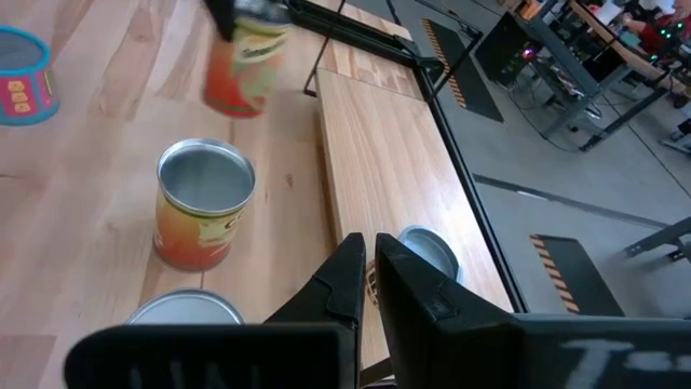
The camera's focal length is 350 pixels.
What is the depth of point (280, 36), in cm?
31.4
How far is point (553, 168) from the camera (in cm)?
284.8
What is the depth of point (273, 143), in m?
0.44
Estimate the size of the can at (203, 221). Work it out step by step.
True size ~ 11.2 cm
Edges: (201, 270), (208, 139)
Apparent size = sqrt((208 - 201)**2 + (270 - 139)**2) = 131 px
